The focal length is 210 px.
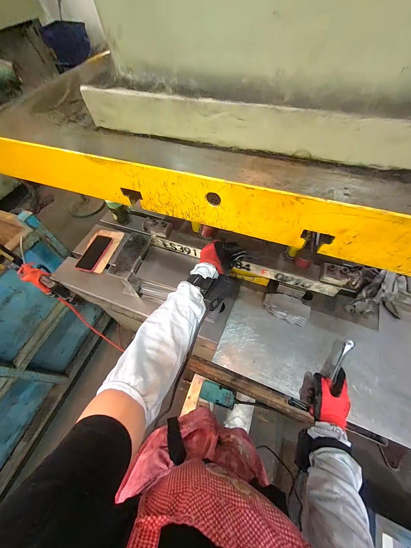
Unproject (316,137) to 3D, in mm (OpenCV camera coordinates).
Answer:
(134, -166, 253)

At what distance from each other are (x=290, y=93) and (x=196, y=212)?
7.18 inches

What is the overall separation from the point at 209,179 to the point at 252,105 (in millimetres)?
98

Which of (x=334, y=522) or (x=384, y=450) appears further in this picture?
(x=384, y=450)

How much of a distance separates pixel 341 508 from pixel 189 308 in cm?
38.3

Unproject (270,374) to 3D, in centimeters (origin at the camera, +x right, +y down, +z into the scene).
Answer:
(17.7, 27.2, 56.4)

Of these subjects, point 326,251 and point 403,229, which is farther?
point 326,251

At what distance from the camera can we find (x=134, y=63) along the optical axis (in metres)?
0.28

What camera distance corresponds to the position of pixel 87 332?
1562 mm

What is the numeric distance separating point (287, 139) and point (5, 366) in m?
1.42

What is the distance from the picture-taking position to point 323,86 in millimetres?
228

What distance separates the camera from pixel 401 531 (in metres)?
0.65

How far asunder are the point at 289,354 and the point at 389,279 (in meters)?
0.38

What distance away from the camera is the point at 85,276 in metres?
0.77

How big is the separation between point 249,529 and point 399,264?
1.112ft

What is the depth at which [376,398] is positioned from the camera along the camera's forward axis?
0.53m

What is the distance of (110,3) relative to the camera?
247 millimetres

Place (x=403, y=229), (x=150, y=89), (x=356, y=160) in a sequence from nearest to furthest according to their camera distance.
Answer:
(x=403, y=229), (x=356, y=160), (x=150, y=89)

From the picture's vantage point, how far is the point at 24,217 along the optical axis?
89.0 centimetres

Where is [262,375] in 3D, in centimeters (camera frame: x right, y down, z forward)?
(15.2, 27.4, 56.2)

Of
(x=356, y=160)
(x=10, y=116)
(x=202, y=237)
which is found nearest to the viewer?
(x=356, y=160)

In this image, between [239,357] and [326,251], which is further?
[239,357]

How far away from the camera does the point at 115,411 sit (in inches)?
9.15
